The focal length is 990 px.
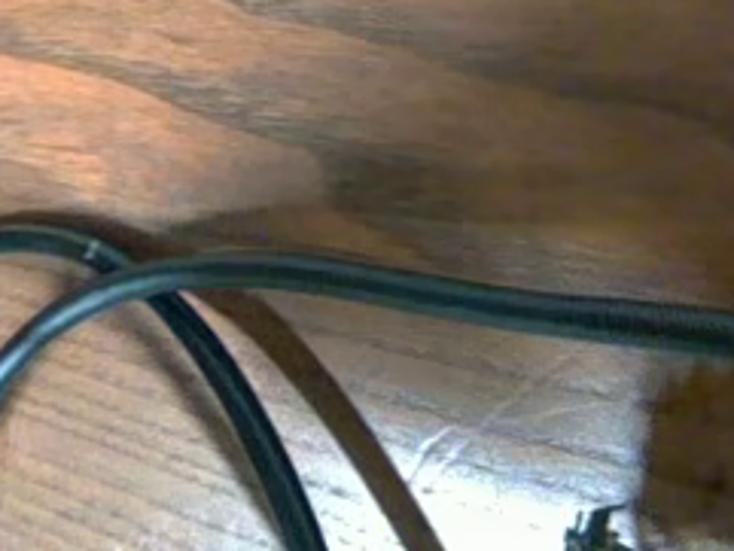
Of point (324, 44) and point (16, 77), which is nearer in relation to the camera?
point (324, 44)

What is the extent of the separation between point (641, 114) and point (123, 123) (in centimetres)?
6.5

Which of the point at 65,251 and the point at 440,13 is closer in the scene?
the point at 440,13

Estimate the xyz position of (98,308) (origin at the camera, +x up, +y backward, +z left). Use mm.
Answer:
(-5, -134, 37)

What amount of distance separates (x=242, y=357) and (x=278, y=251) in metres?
0.02

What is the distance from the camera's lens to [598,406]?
0.367ft

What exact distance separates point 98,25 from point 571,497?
0.277 ft

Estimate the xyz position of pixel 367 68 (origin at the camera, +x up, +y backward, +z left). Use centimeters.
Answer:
(2.4, -11.7, 0.1)

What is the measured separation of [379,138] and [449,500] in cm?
4.3

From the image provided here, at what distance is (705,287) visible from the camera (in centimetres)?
10.6

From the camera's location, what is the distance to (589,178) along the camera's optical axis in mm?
109

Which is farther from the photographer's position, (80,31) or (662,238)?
(80,31)

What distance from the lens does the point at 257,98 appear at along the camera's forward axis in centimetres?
12.3

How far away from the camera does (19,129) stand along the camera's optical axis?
140 millimetres

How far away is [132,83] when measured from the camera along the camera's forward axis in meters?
0.13

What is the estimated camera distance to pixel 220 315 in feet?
0.43

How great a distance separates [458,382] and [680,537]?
2.7cm

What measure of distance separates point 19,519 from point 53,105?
0.217ft

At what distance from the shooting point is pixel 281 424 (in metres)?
0.13

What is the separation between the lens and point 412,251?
0.387ft

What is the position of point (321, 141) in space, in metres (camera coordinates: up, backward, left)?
(0.016, -0.121, 0.006)
